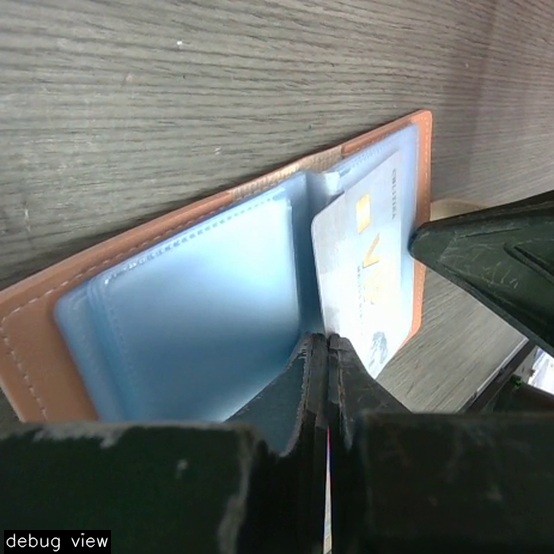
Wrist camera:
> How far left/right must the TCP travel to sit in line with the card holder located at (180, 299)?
Roughly 0.032 m left.
